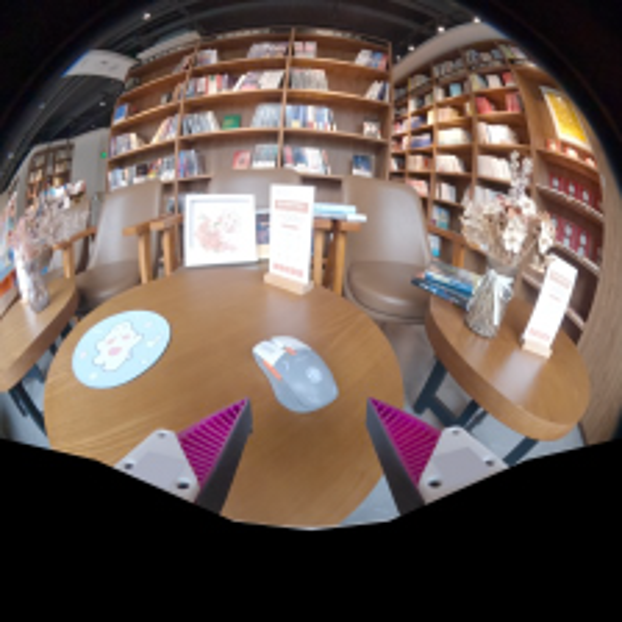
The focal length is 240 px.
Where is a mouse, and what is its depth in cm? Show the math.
Position in the image: (298, 376)
Endpoints: (273, 385), (319, 360)
Apparent span = √((319 - 273)² + (385 - 360)²) = 52 px
Real span ≈ 6.0 cm
Distance = focal length × real span / apparent span = 240 × 6.0 / 52 = 27.7 cm
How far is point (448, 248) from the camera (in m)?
2.586
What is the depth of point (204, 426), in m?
0.108
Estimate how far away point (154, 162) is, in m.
1.507
